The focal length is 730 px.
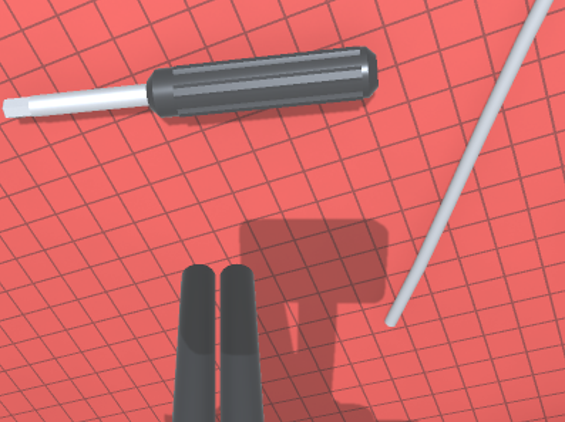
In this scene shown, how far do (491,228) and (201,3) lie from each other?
135mm

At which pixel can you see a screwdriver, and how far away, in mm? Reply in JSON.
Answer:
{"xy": [225, 85], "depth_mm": 231}

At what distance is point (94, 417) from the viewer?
1.151 ft

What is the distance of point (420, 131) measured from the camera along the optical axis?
25.7 cm

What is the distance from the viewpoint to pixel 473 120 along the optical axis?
9.99 inches

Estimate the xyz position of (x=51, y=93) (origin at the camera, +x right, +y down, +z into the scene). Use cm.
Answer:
(-8.2, -4.2, 25.3)

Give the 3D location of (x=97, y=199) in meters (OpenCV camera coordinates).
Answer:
(-0.072, -0.004, 0.278)

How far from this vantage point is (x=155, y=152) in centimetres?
26.5

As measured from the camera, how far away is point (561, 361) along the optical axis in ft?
1.03

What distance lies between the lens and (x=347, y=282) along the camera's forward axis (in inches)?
11.66

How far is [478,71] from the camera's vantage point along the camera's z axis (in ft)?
0.80

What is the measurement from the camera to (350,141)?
10.23 inches
